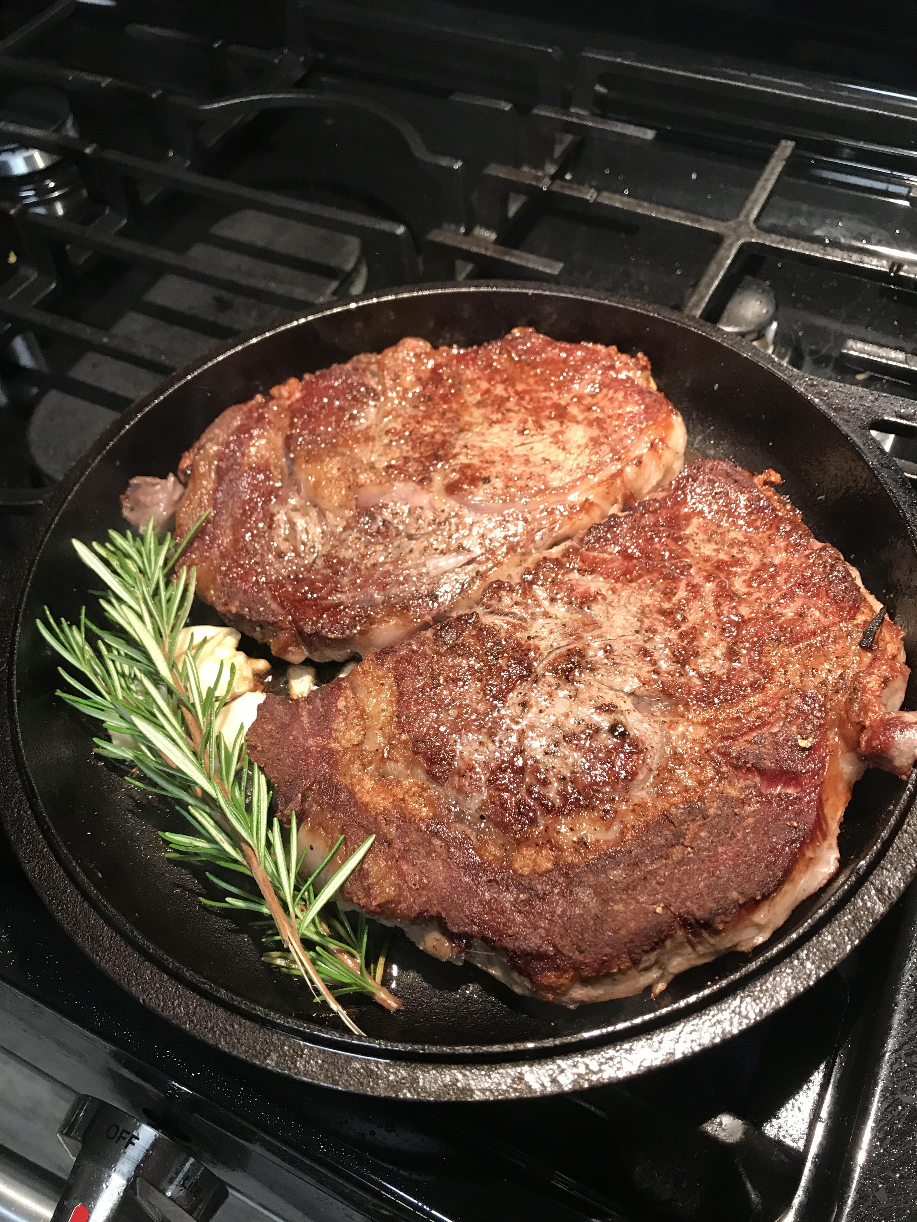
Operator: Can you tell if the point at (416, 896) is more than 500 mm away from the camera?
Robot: no
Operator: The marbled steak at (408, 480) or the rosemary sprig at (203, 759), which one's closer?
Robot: the rosemary sprig
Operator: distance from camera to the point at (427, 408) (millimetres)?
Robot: about 422 mm
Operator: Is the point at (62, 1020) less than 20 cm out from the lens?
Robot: no
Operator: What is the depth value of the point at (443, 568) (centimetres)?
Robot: about 38.6 cm
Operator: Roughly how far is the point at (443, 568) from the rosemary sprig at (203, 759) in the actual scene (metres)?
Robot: about 0.094 m
